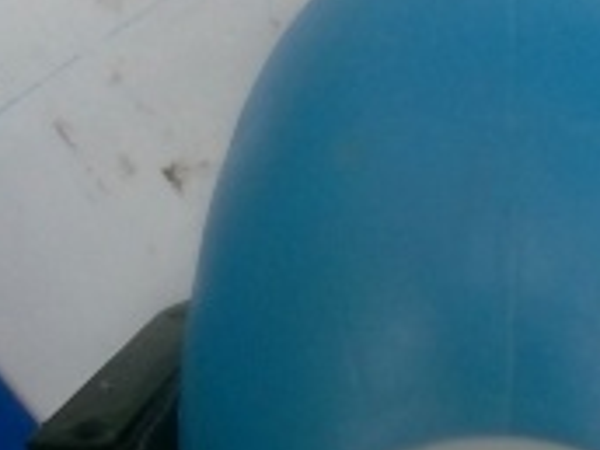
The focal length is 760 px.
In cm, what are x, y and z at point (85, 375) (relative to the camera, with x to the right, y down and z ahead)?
(-6.5, 4.7, 24.8)

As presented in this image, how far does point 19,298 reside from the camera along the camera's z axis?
0.25 m

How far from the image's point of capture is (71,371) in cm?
24.9

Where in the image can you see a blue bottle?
(479, 214)

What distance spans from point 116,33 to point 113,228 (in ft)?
0.18

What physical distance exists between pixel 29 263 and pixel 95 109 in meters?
0.05

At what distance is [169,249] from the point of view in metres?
0.23

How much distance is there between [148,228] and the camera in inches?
9.20

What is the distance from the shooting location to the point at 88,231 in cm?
23.7

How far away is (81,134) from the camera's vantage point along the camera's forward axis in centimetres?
23.1

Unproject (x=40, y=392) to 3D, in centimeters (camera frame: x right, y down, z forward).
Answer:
(-7.9, 5.3, 25.3)

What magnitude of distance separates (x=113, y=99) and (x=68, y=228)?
0.04 metres

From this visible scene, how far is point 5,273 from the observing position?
246 mm

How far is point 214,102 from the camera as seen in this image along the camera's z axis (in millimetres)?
222
